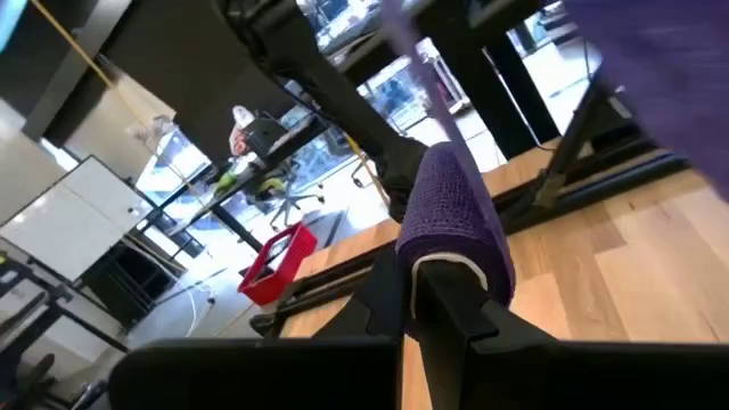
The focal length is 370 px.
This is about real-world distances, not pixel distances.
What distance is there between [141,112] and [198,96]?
0.66m

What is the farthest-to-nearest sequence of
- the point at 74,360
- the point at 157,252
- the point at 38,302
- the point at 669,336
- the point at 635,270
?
the point at 157,252 > the point at 74,360 > the point at 38,302 > the point at 635,270 > the point at 669,336

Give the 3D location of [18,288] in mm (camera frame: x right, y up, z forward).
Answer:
(-2380, -545, 2487)

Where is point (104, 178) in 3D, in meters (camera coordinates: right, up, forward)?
(-2.733, 0.317, 3.782)

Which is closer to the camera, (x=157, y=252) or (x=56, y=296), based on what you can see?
(x=56, y=296)

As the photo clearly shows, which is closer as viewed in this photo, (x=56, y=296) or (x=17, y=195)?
(x=56, y=296)

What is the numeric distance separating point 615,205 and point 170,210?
14.251ft

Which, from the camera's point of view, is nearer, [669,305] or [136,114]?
[669,305]

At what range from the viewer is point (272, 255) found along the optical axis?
280.4 cm

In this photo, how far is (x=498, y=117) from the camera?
0.81m

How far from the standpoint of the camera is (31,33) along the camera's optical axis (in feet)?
10.49

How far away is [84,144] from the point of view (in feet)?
12.31

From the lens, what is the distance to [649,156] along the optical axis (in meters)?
0.42

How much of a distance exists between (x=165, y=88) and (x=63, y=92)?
1067 millimetres

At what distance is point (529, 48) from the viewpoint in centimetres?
275.0

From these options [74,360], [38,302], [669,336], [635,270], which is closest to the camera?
[669,336]

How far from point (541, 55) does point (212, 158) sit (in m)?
3.00

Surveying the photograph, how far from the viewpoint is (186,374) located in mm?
35

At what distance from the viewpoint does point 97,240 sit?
376.2cm

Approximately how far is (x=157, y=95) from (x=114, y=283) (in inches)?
86.34

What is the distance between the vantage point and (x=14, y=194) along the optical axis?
3.56 metres

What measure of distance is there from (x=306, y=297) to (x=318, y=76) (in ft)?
1.37

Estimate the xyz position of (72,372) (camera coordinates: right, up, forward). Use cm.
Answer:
(-281.3, -156.3, 346.9)
